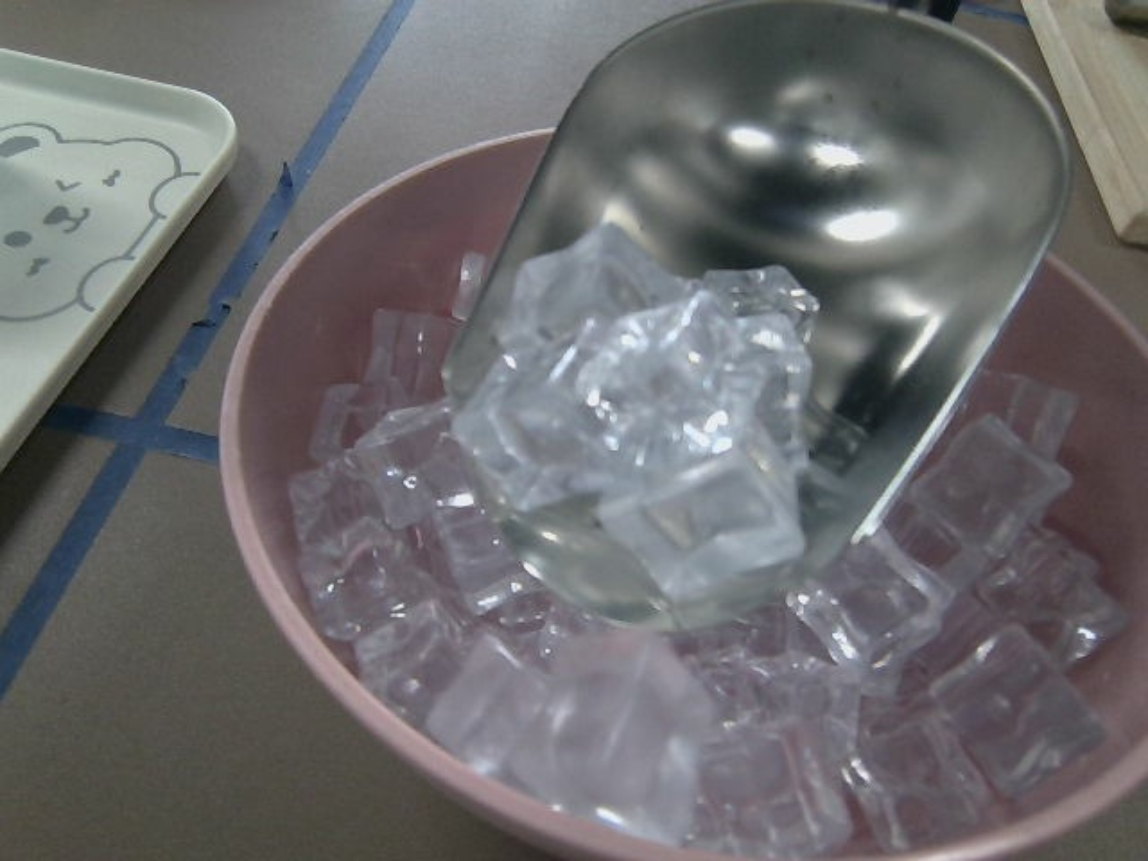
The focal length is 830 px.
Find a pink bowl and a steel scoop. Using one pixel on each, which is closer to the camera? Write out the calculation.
Pink bowl: pixel (391, 250), depth ≈ 22.7 cm
Steel scoop: pixel (766, 165), depth ≈ 20.0 cm
Depths: 20.0 < 22.7
Closer: steel scoop
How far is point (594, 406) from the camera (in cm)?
13.8
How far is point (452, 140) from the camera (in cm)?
36.9
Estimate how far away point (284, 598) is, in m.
0.15
